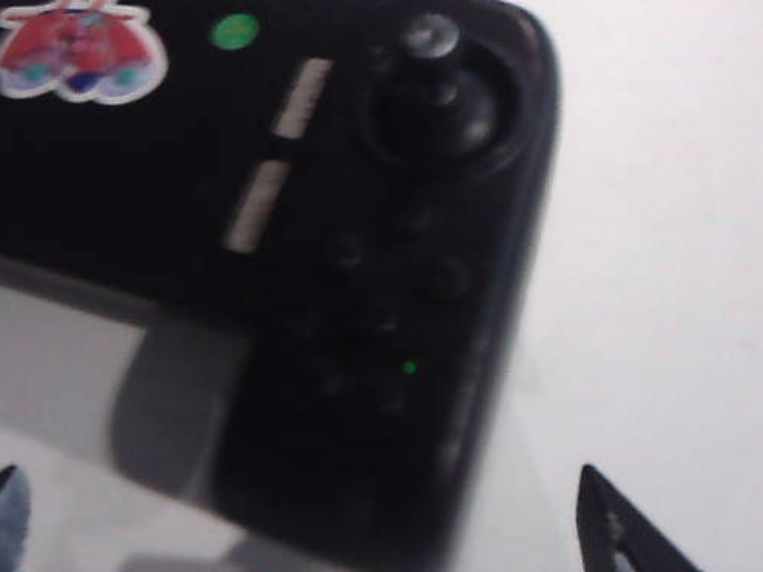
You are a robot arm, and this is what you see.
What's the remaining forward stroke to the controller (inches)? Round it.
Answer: Around 2 in to go.
